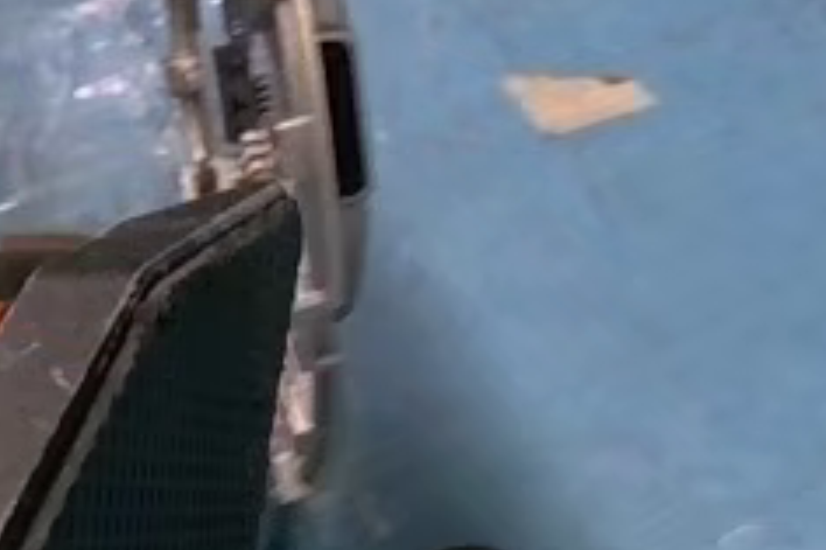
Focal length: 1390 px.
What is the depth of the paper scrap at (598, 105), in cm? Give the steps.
Real span ≈ 2.9 cm
Edges: (516, 105), (652, 105)
Apparent span = 652 − 516 = 136 px
Depth = focal length × real span / apparent span = 1390 × 2.9 / 136 = 29.6 cm
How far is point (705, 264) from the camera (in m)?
0.25
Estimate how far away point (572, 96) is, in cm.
29.5
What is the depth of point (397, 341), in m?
0.24
